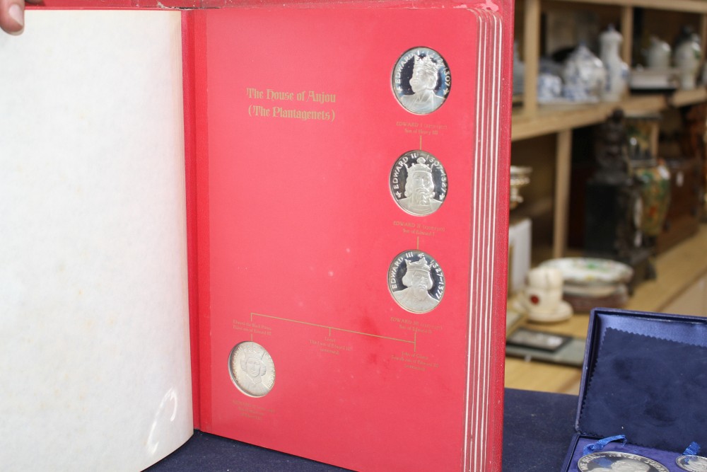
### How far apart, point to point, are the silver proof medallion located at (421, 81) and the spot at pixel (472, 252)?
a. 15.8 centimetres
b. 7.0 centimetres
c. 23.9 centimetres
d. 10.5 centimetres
d. 10.5 centimetres

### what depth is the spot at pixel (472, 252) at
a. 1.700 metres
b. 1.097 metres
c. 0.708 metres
c. 0.708 metres

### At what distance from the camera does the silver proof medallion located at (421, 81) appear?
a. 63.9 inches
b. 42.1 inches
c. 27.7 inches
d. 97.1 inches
c. 27.7 inches

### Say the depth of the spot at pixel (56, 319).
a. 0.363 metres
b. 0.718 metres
b. 0.718 metres

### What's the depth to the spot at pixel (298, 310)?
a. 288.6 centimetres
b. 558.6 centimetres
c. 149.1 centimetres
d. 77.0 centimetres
d. 77.0 centimetres

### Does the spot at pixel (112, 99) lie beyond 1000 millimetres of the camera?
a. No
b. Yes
a. No

